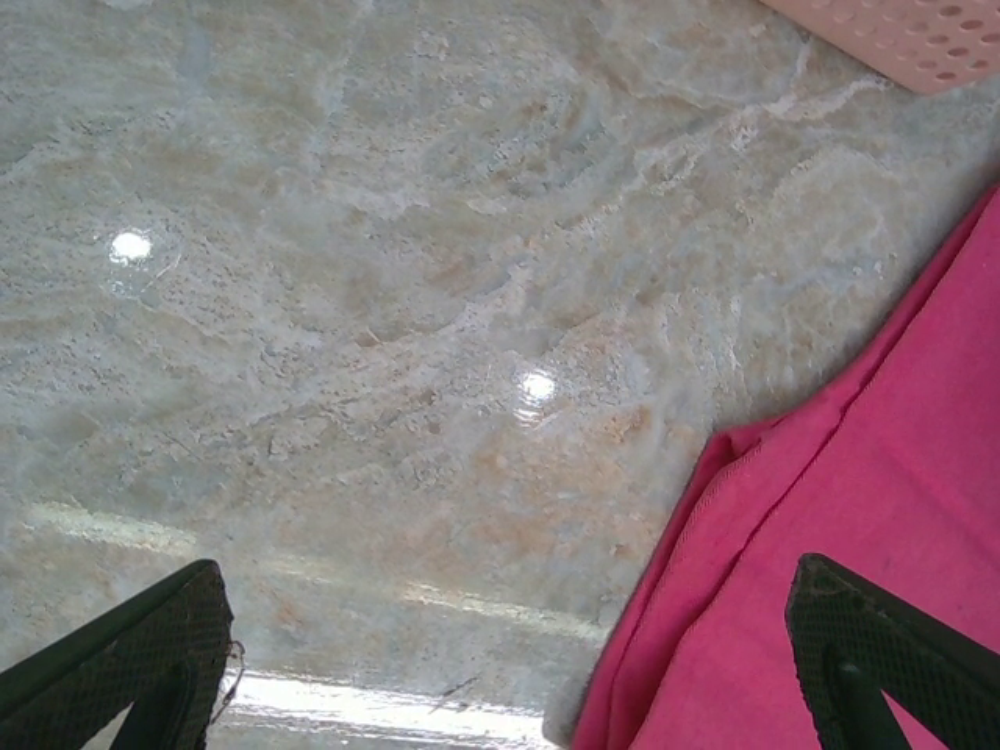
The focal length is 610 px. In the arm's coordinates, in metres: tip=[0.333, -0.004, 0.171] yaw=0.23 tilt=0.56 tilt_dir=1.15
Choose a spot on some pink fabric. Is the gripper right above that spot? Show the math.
Pink fabric: at (872, 477)
Going straight down, the gripper lands at: (364, 453)
Gap right in the picture ≈ 0.266 m
Gap up in the picture ≈ -0.027 m
Picture right, in the arm's axes = (cos(yaw), sin(yaw)) = (cos(0.23), sin(0.23)) = (0.974, 0.228)
Picture up, in the arm's axes = (-sin(yaw), cos(yaw)) = (-0.228, 0.974)
Move = gap right × picture right + gap up × picture up = 0.266 × (0.974, 0.228) + (-0.027) × (-0.228, 0.974) = (0.265, 0.034) m
Target = tip + move = (0.333, -0.004) + (0.265, 0.034) = (0.598, 0.030) m
Length of the move = √(0.265² + 0.034²) = 0.267 m
Lined up (within 0.02 m)? 0.267 ≥ 0.02, so no
